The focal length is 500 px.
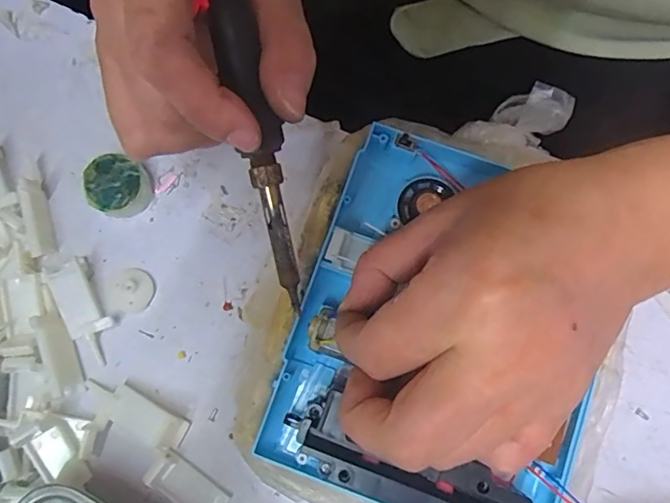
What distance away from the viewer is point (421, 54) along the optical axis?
0.344m

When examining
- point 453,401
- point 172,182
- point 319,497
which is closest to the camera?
point 453,401

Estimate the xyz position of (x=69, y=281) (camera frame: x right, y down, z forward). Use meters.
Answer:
(-0.140, 0.016, 0.263)

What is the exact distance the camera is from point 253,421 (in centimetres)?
22.3

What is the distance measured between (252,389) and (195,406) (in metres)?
0.051

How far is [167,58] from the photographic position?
159 millimetres

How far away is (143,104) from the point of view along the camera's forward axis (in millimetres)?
187

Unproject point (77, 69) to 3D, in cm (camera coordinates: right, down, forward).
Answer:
(-15.3, -10.8, 29.9)

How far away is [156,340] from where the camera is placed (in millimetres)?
267

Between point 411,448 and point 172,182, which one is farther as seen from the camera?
point 172,182

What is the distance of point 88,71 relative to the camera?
0.300 metres

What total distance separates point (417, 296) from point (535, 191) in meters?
0.056

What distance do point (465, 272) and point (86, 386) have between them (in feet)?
0.695

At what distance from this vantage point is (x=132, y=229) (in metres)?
0.280

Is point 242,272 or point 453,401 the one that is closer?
point 453,401

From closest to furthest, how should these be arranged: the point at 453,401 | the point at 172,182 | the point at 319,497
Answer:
the point at 453,401 < the point at 319,497 < the point at 172,182

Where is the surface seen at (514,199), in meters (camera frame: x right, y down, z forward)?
(0.061, -0.017, 0.172)

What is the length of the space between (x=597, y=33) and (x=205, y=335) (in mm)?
279

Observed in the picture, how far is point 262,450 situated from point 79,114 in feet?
0.719

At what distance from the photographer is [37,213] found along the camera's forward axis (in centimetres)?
26.5

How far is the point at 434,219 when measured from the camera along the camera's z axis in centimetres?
19.4

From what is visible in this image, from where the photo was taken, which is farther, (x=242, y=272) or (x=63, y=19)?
(x=63, y=19)
